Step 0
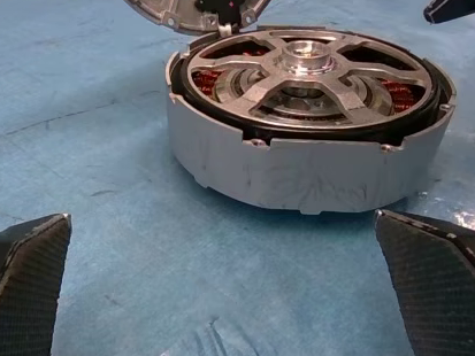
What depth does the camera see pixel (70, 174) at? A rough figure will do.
6 inches

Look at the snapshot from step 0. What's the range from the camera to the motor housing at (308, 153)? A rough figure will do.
5 inches

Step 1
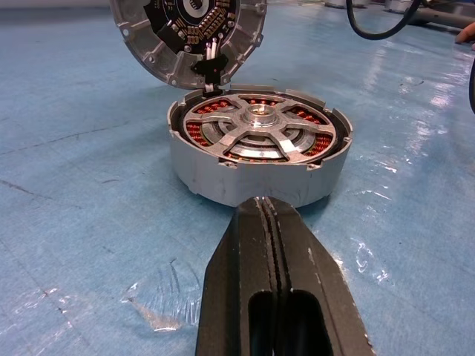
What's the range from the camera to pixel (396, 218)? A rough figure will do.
6 inches

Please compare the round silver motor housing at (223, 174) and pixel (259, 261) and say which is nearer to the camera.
pixel (259, 261)

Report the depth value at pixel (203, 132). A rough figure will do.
6 inches

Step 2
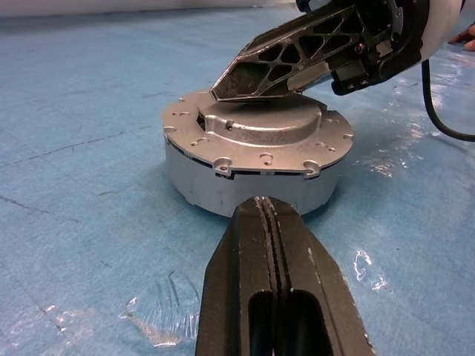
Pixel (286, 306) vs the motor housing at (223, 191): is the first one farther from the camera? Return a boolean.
false

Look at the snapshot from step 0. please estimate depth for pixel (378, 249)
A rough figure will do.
5 inches

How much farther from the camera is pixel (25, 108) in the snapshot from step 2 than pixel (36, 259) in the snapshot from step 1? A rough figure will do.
4 inches

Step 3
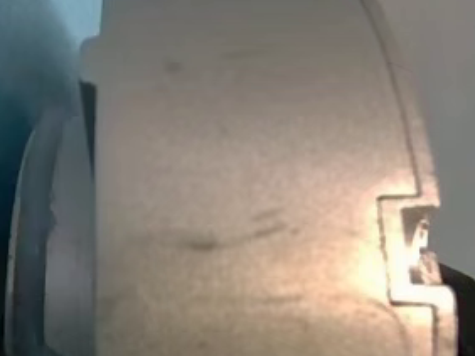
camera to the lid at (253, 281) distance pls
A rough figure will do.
2 inches

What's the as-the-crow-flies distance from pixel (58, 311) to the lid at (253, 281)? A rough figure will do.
1 inch

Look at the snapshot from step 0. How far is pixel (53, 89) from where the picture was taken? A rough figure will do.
8 inches

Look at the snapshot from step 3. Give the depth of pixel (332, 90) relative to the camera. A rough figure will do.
3 inches

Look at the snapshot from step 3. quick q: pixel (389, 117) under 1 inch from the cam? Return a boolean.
false

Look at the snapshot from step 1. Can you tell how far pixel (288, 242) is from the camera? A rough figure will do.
3 inches

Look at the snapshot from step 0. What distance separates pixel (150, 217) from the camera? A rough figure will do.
6 inches

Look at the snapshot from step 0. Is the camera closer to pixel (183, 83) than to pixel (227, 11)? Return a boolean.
true

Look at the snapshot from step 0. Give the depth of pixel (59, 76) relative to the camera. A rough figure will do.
9 inches

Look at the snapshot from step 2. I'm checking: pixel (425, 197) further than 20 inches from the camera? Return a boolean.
false

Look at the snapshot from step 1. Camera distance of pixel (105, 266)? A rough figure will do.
4 inches

